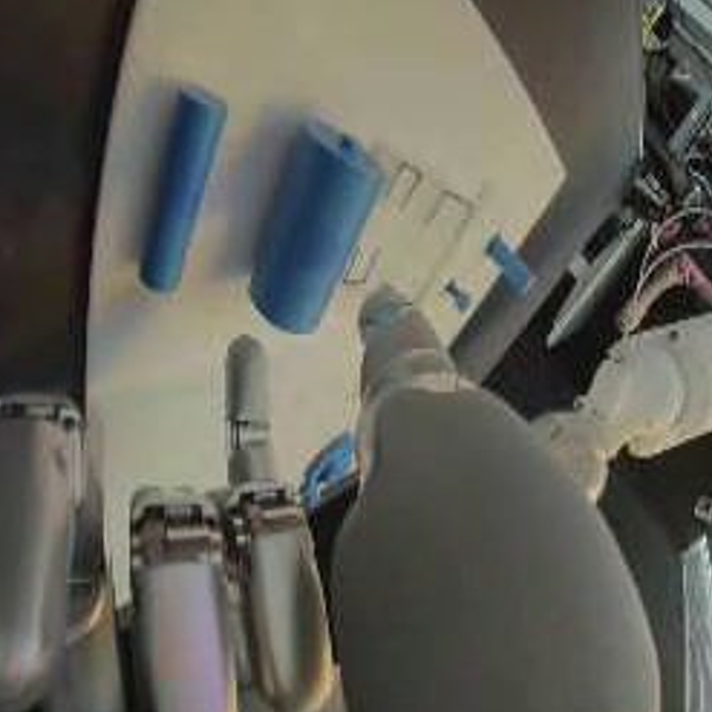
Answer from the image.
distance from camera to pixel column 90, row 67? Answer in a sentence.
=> As far as I can tell, pixel column 90, row 67 is 7.5 centimetres from the camera.
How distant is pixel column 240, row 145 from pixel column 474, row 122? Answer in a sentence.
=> A straight line from pixel column 474, row 122 to pixel column 240, row 145 would be 13.6 centimetres long.
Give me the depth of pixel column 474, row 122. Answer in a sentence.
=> From the lens, pixel column 474, row 122 is about 19.8 centimetres away.
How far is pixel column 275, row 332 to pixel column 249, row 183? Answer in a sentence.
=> The vector from pixel column 275, row 332 to pixel column 249, row 183 has a length of 7.5 centimetres.
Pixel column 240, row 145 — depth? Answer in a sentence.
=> The camera is separated from pixel column 240, row 145 by 12.0 centimetres.
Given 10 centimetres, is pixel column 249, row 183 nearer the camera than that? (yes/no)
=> no
